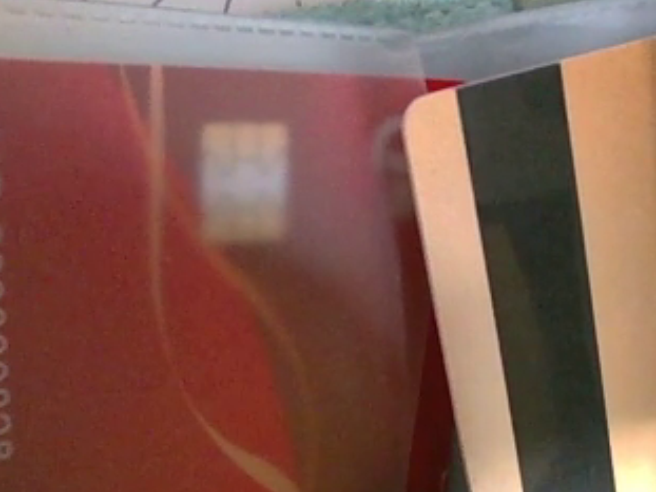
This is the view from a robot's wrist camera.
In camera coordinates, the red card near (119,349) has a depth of 7.3 centimeters.
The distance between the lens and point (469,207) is 8.1 centimeters.
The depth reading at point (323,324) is 8.2 centimeters.
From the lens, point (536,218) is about 8.4 centimeters away.
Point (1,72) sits 6.7 centimeters from the camera.
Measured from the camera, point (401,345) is 8.7 centimeters away.
